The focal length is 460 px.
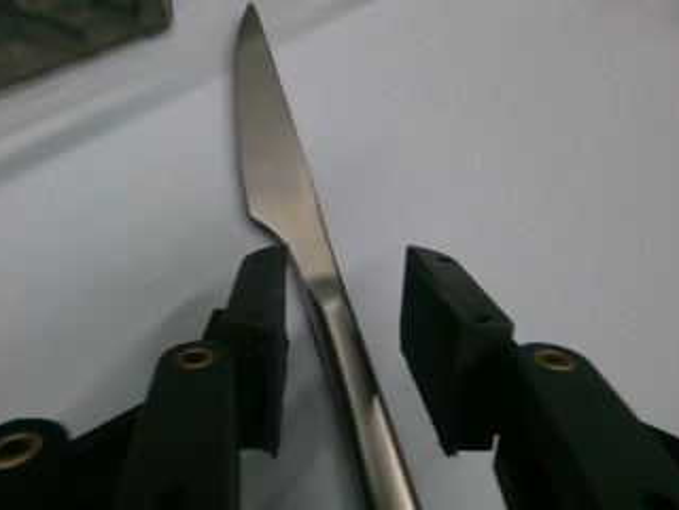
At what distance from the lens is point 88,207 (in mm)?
128

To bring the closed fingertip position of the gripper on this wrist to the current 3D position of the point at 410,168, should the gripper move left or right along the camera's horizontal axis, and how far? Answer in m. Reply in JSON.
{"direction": "right", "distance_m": 0.023}

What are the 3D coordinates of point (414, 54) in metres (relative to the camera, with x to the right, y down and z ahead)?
(0.031, -0.082, 0.191)

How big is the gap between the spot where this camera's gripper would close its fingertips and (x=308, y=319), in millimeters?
18

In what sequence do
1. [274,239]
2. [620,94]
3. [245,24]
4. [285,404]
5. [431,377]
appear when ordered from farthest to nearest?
1. [620,94]
2. [245,24]
3. [274,239]
4. [285,404]
5. [431,377]

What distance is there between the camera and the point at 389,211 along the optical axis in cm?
15.0

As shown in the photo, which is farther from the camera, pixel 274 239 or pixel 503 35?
pixel 503 35

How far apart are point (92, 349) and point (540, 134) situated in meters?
0.17

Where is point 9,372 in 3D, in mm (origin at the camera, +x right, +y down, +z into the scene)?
(-78, 28, 103)

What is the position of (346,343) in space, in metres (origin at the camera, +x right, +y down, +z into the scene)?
(0.002, 0.023, 0.120)

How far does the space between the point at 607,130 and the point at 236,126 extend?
0.15 metres

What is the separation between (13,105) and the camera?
140 millimetres

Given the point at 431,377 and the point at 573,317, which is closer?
the point at 431,377

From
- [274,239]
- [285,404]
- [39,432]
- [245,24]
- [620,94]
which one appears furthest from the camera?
[620,94]

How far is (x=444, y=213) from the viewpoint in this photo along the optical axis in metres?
0.15

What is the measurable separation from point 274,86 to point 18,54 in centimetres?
8.1

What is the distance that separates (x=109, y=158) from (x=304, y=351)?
0.279 ft

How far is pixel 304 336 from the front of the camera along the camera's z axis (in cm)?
12.3

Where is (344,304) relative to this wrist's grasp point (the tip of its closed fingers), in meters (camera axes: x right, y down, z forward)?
(0.000, 0.006, 0.012)

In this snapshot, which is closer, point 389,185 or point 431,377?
point 431,377

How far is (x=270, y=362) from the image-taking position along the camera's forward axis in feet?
0.24

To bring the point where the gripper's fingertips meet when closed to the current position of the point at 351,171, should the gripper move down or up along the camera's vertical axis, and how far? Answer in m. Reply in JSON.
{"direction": "up", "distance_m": 0.036}

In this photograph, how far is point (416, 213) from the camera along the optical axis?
15.2cm

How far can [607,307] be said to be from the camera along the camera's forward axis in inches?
5.86

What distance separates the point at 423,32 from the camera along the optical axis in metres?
0.20

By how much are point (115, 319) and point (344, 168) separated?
0.278ft

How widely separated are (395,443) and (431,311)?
0.142 feet
